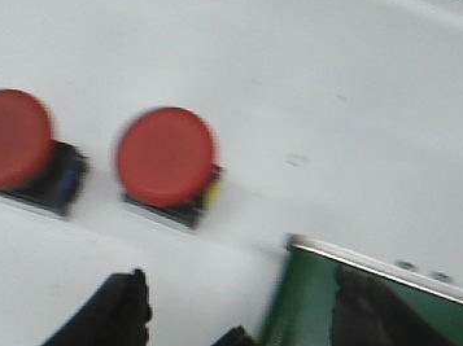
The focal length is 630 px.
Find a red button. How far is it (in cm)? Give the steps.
Position in the image: (0, 135)
Opposite edges: (1, 90), (1, 188)
Span in pixels = 188 − 90 = 98 px
Physical span ≈ 3.7 cm
Depth = focal length × physical span / span in pixels = 630 × 3.7 / 98 = 23.8 cm
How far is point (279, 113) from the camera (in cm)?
31.6
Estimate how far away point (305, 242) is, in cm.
23.2
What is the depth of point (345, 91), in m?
0.321
